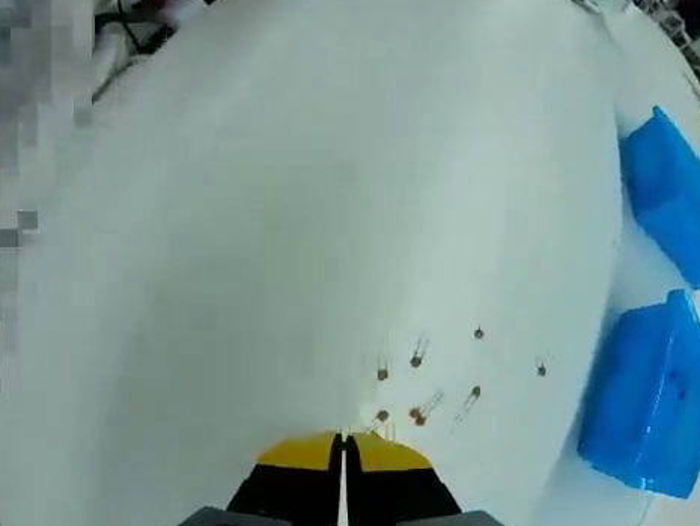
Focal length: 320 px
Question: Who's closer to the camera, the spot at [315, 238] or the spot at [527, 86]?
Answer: That's the spot at [315, 238].

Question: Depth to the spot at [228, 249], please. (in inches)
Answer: The depth is 6.2 inches.

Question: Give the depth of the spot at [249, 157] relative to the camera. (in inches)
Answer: It's about 6.7 inches away.

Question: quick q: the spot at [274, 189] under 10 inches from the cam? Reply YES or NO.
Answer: YES

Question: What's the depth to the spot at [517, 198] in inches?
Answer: About 7.1 inches.

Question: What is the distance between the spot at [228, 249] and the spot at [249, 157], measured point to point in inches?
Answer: Around 2.2 inches, point to point.

